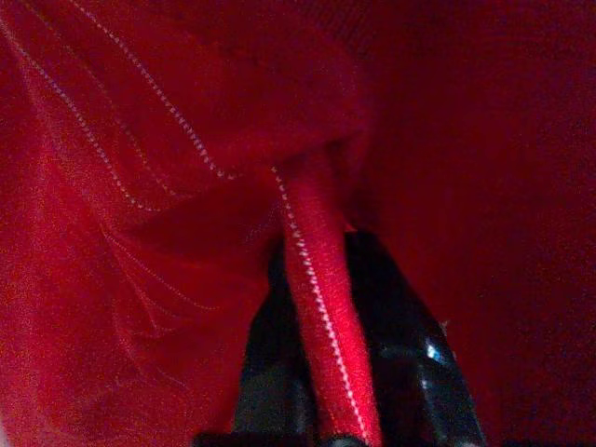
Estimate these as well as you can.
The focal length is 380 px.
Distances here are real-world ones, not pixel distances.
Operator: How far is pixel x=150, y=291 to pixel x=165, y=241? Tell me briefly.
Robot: Somewhere around 1.6cm.
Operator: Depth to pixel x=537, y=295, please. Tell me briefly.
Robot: 7.1cm, roughly.
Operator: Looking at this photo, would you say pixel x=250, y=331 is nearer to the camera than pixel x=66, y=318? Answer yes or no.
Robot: yes
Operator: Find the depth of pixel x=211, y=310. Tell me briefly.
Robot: Pixel x=211, y=310 sits about 9.5cm away.
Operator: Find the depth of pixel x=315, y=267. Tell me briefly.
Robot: Close to 5.7cm.
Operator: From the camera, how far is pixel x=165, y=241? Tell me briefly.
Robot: Roughly 8.3cm.
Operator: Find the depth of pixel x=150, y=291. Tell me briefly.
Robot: I'd say 9.1cm.
